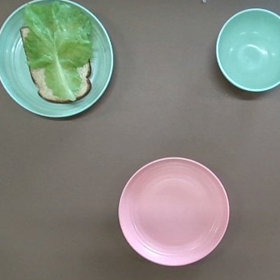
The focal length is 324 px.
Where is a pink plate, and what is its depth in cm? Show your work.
Pixel: (174, 211)
Edge pixels: (118, 212), (229, 212)
Span in the image = 229 - 118 = 111 px
Actual span ≈ 19.9 cm
Depth = focal length * actual span / span in the image = 324 * 19.9 / 111 = 58.1 cm
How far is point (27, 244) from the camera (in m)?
0.597
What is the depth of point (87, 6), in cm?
56.5
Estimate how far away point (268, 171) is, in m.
0.602
